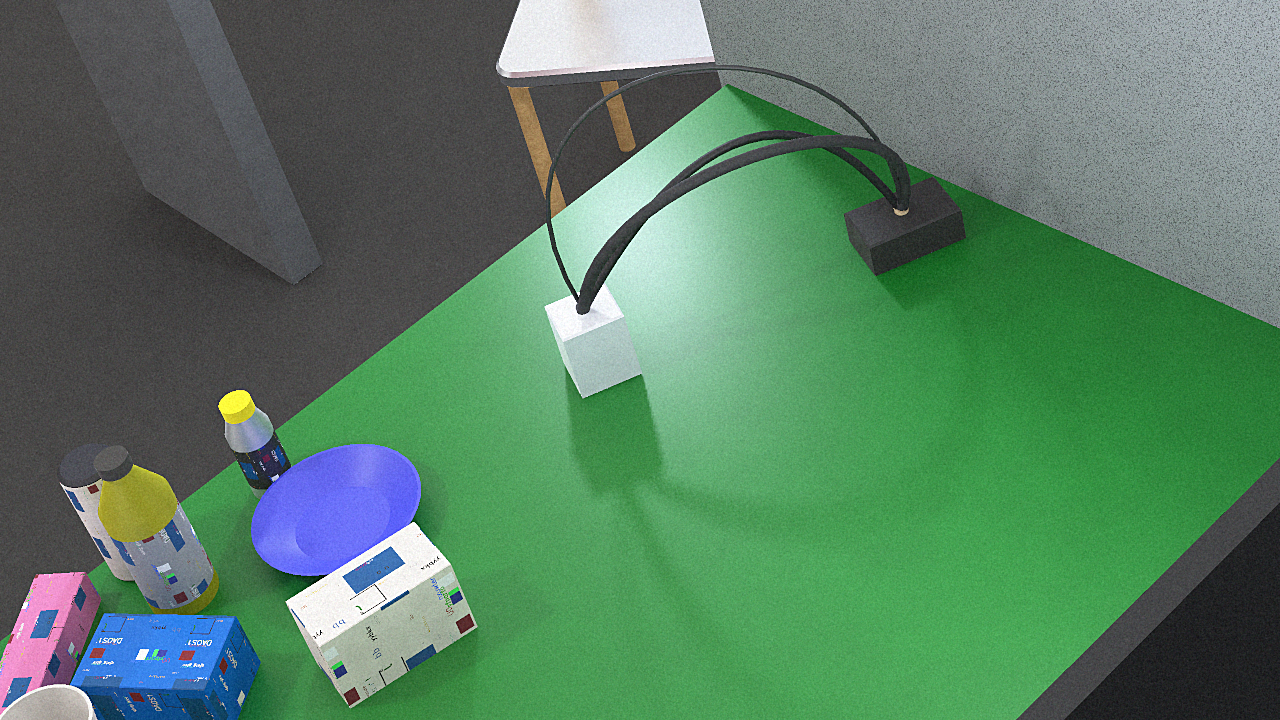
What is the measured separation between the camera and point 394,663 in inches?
74.02

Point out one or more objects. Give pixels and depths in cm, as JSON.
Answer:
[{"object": "bottle", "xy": [253, 441], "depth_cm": 203.9}, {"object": "plate", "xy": [334, 508], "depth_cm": 205.5}]

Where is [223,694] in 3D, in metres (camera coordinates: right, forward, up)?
(-0.347, 1.876, -0.278)

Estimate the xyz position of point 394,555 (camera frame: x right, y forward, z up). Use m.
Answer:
(-0.205, 1.880, -0.163)

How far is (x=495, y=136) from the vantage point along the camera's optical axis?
4038 mm

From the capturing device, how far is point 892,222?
6.932ft

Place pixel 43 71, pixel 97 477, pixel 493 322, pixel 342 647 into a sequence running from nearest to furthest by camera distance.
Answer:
1. pixel 342 647
2. pixel 97 477
3. pixel 493 322
4. pixel 43 71

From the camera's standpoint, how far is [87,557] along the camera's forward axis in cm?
347.7

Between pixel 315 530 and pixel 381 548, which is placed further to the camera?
pixel 315 530

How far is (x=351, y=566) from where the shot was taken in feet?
6.176

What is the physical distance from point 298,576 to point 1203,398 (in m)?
0.804

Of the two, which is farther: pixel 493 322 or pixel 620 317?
pixel 493 322

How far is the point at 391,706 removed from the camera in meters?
1.871

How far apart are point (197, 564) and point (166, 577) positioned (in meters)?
0.031

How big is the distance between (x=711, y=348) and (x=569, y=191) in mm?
1801

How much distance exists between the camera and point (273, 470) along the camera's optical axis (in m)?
2.067

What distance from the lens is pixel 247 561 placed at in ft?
6.680

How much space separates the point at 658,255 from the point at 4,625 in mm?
1623
